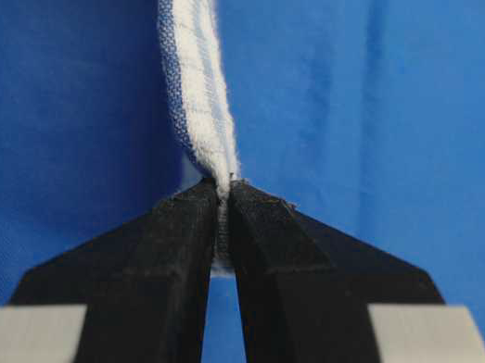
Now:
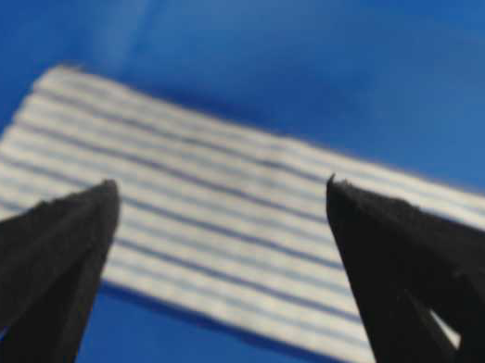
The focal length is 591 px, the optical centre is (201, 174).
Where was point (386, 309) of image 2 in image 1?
on the gripper
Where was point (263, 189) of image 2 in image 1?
out of view
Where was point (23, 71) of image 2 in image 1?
out of view
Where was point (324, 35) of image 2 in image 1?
out of view
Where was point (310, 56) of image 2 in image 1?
out of view
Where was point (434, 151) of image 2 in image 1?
out of view
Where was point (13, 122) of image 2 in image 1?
out of view
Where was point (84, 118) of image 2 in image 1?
out of view
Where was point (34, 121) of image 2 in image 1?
out of view
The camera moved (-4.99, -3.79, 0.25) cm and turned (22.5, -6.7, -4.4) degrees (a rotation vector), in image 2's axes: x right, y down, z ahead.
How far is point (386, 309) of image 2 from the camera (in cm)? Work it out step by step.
Same point in image 1: it moves with the camera, so can't triangulate
Estimated depth ≈ 12.9 cm
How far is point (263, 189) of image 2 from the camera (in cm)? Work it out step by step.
Same point in image 1: out of view, so can't triangulate
Estimated depth ≈ 38.0 cm
